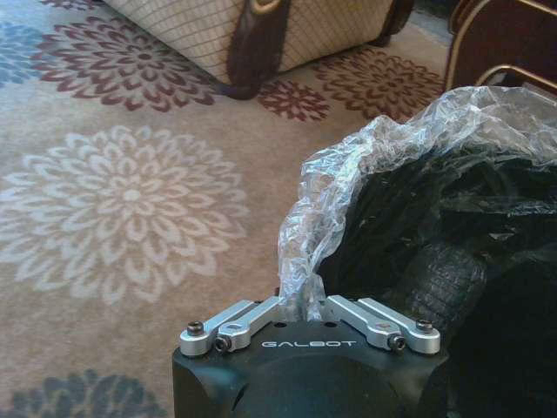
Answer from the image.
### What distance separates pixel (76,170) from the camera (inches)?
26.6in

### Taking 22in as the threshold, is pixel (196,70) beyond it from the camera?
yep

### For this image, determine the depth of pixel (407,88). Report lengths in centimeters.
122.6cm

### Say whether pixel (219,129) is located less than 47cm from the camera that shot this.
nope

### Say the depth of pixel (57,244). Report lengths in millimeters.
562mm

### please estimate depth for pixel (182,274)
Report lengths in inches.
22.5in

